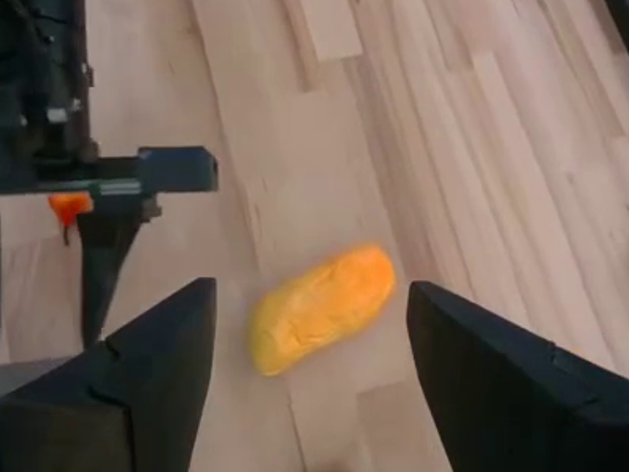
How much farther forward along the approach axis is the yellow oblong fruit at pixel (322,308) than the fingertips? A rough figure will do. Around 20 cm forward.
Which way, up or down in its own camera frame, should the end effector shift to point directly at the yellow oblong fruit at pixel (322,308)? Move down in the image.
